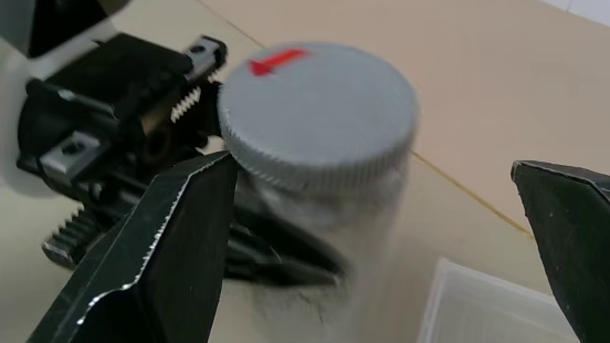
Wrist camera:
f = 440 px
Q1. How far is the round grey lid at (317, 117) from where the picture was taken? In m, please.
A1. approximately 0.104 m

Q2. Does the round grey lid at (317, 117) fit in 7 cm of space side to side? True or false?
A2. true

